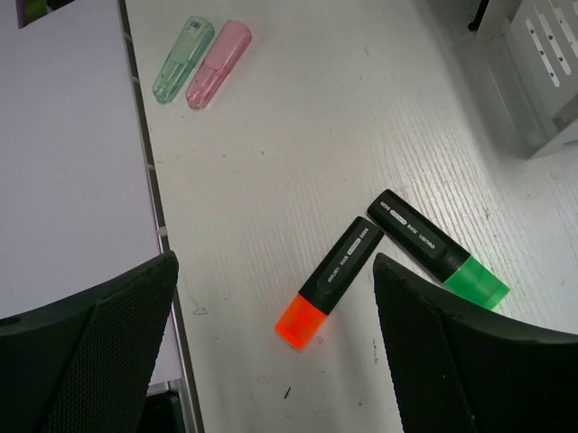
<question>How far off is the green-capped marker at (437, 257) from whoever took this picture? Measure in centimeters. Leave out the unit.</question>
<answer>23.8</answer>
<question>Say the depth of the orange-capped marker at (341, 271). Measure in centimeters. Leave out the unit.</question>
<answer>25.3</answer>
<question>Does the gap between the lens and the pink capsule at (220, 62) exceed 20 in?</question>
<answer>No</answer>
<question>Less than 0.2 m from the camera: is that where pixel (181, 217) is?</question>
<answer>No</answer>
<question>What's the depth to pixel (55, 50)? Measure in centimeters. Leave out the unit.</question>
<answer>37.7</answer>
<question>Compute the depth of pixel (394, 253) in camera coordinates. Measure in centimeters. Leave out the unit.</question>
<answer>25.9</answer>
